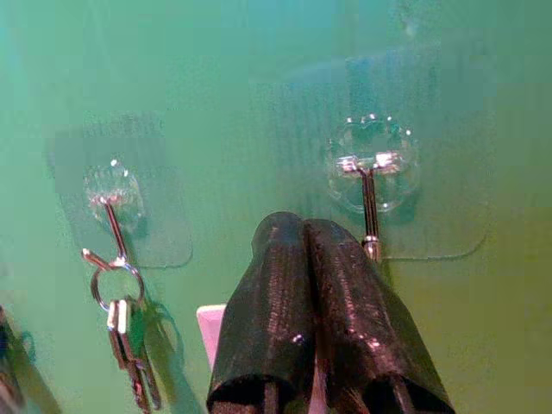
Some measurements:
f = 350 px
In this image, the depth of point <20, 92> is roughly 13.2 centimeters.
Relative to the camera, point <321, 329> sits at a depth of 6.6 centimeters.
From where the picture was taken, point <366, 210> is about 9.8 centimeters away.
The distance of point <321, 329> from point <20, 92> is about 14.0 centimeters.
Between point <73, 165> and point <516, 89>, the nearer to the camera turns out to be point <516, 89>.
